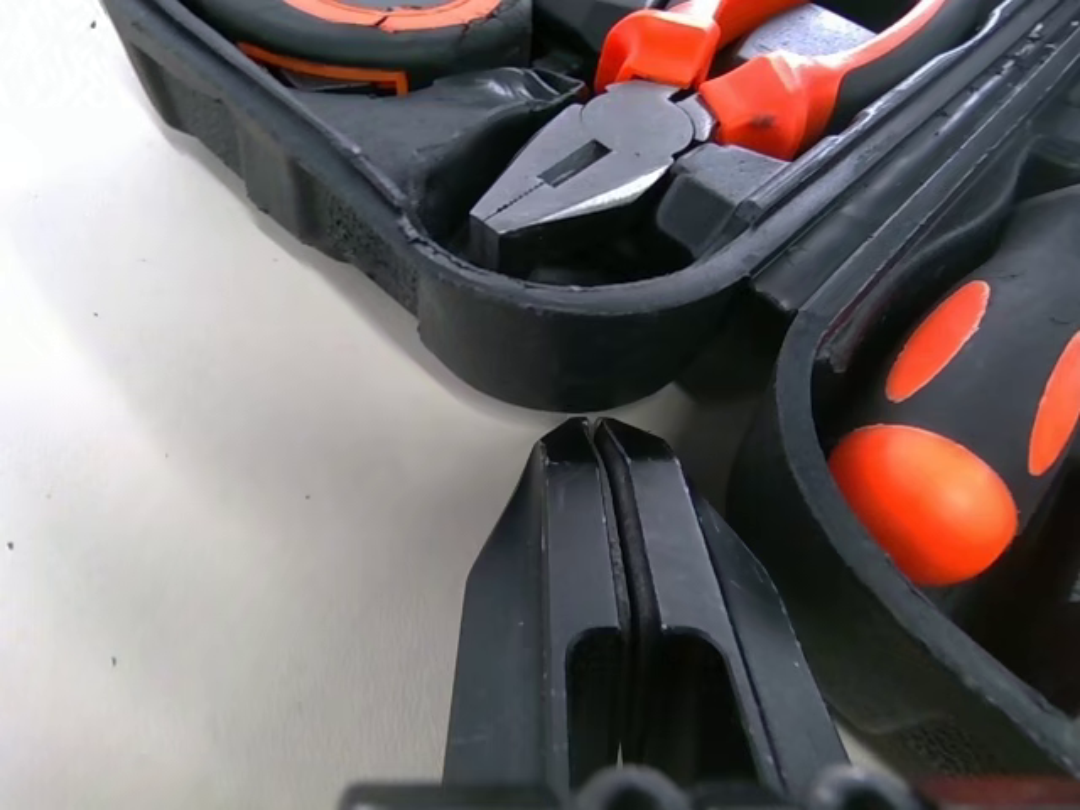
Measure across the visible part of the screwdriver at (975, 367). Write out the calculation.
Actual span ≈ 2.3 cm
Endpoints: (920, 323), (1069, 442)
Span in pixels = √((1069 - 920)² + (442 - 323)²) = 191 px
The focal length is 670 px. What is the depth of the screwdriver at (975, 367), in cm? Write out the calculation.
Distance = focal length · actual span / span in pixels = 670 · 2.3 / 191 = 8.1 cm
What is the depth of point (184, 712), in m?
0.08
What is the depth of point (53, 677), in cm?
7.8
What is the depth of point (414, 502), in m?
0.10
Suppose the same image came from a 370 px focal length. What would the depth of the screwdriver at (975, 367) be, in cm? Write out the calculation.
Distance = focal length · actual span / span in pixels = 370 · 2.3 / 191 = 4.5 cm
